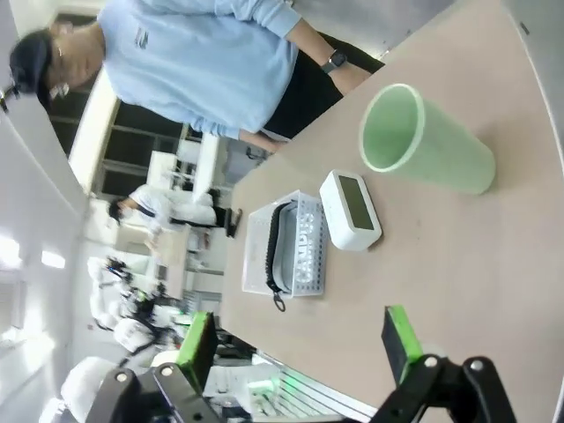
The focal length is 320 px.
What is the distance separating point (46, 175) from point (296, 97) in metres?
3.61

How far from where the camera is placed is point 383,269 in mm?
479

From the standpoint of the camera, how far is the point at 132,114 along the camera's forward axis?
598.1 cm

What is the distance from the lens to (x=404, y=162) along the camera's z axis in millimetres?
259

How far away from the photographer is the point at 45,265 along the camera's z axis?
131.68 inches

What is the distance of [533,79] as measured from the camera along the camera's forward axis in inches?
10.65

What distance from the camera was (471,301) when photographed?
32.8 cm

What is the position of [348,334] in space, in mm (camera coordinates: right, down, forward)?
(115, 202, 525)

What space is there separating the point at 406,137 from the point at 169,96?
69.0cm

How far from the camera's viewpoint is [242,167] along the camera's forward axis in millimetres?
3628

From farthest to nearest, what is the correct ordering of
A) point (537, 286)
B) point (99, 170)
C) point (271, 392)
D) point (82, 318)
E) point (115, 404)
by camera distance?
point (99, 170) > point (82, 318) > point (271, 392) > point (537, 286) > point (115, 404)

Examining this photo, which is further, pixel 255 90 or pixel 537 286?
pixel 255 90

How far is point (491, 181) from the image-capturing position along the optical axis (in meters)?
0.32

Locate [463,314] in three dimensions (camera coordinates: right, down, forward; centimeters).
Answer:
(22.1, 11.7, 33.5)

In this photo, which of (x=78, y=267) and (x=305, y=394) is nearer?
(x=305, y=394)

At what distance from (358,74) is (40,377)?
4731 mm

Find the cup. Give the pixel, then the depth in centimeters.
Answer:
(423,140), 24.4 centimeters

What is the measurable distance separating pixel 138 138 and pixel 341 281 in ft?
21.53
